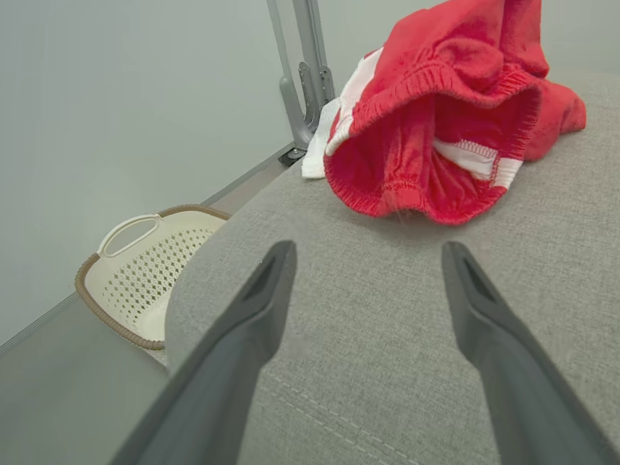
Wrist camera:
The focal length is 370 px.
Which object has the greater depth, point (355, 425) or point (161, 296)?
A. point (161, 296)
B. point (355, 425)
A. point (161, 296)
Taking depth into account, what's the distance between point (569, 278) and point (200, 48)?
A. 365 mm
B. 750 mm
B. 750 mm
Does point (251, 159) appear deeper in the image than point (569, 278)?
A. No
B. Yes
B. Yes
